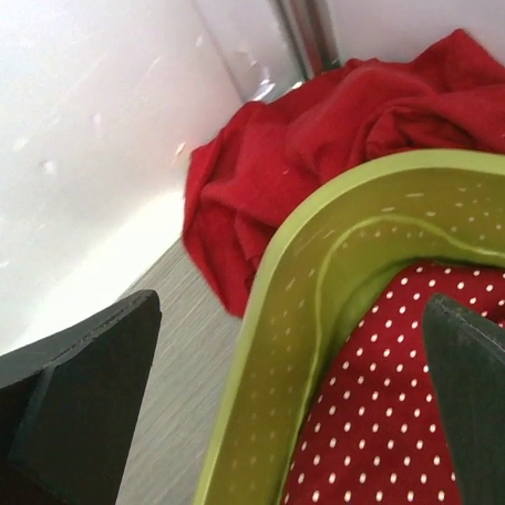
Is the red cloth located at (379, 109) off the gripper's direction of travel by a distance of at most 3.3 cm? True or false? False
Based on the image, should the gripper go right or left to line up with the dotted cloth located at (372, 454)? Right
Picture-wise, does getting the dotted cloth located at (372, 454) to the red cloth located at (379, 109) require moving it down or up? Up
